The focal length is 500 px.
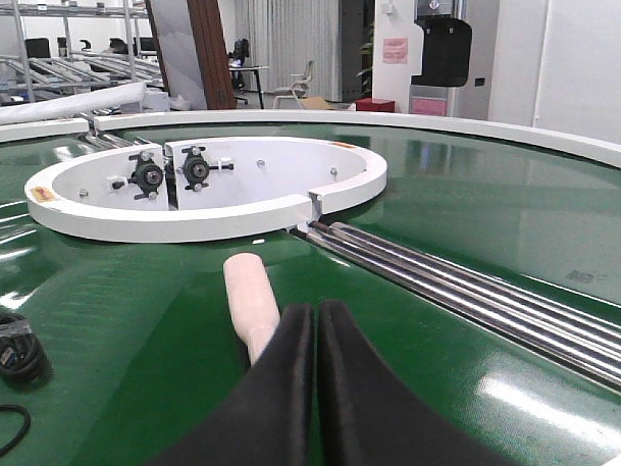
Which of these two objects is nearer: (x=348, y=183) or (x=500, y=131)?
(x=348, y=183)

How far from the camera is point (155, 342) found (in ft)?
1.529

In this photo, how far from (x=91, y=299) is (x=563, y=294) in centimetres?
50.1

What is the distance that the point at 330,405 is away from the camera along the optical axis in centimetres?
8.5

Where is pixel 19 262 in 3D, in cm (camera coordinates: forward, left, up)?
(62.8, 35.7, -3.6)

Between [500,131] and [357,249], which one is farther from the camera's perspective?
[500,131]

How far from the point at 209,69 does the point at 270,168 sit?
102.9cm

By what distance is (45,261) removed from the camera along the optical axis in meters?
0.629

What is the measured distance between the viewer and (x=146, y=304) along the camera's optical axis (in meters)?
0.529

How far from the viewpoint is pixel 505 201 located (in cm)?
84.5

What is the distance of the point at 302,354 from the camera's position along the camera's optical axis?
0.097 meters

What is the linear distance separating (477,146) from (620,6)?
2.384m

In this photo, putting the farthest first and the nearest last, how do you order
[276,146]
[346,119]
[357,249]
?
1. [346,119]
2. [276,146]
3. [357,249]

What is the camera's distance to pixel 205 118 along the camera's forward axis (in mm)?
1711

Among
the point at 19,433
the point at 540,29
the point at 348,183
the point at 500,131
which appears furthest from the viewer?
the point at 540,29

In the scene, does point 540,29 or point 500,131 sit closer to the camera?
point 500,131

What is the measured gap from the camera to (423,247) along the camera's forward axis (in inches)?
26.29

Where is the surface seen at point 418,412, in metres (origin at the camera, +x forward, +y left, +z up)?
(0.078, -0.016, -0.027)

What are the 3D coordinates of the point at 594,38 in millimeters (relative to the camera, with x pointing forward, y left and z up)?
(3031, -1721, 1182)

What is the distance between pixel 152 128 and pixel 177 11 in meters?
0.702

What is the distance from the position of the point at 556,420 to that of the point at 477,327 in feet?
0.404

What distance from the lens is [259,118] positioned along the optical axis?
68.24 inches

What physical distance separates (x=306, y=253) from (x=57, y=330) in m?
0.293
